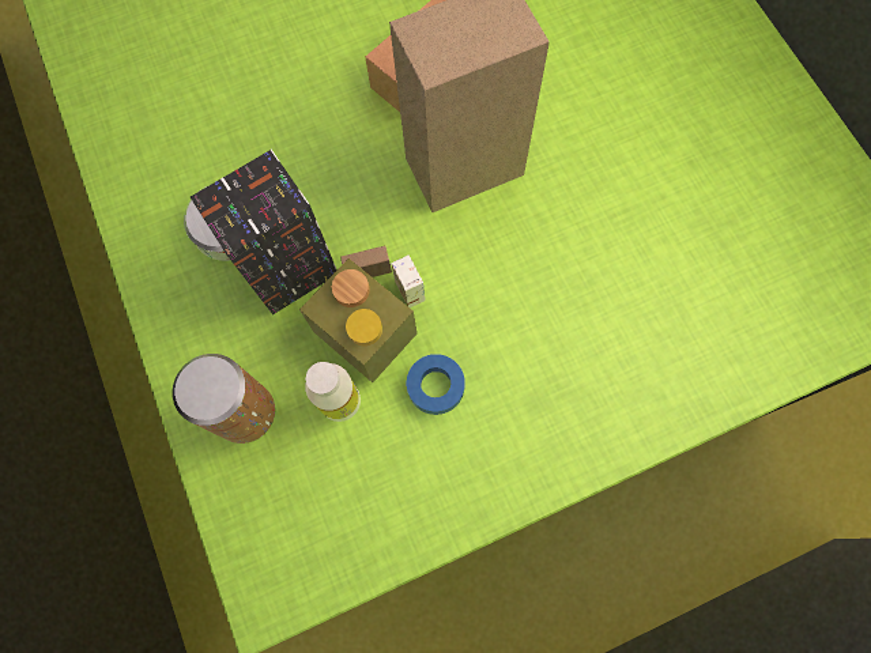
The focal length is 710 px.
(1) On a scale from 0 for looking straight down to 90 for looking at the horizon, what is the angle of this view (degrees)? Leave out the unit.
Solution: 17
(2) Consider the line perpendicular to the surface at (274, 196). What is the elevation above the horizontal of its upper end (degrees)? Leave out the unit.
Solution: 90
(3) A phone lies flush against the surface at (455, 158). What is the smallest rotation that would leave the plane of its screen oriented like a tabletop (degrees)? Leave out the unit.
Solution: 90
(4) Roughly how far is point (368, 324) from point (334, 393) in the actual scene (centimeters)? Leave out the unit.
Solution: 7
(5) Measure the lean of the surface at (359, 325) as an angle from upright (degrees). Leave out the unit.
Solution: 90
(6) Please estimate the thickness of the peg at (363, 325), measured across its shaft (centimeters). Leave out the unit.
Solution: 3
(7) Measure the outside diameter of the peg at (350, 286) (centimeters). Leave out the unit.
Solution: 4
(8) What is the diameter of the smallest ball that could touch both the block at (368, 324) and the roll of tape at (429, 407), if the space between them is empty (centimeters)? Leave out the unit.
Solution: 2
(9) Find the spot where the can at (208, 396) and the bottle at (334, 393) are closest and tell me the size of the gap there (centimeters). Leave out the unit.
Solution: 5
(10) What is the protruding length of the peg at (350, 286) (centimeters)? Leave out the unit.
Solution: 1
